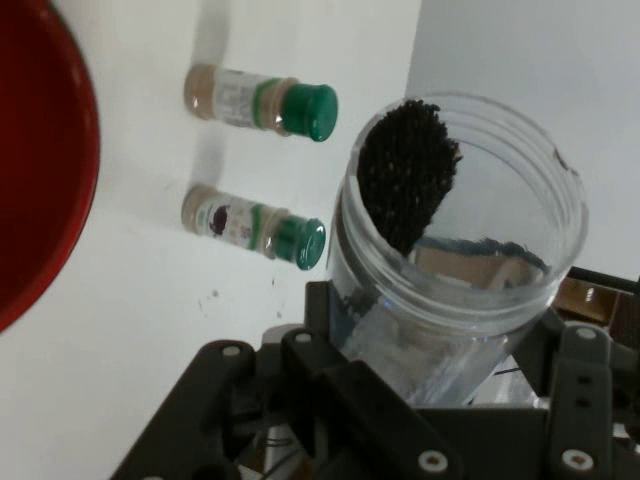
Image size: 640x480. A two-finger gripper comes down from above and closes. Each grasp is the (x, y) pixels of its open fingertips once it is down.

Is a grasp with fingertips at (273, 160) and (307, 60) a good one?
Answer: Yes

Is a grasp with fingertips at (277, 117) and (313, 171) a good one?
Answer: No

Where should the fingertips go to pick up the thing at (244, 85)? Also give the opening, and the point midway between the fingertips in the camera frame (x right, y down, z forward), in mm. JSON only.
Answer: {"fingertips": [[280, 152], [294, 59]], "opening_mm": 60, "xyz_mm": [-22, -87, 398]}

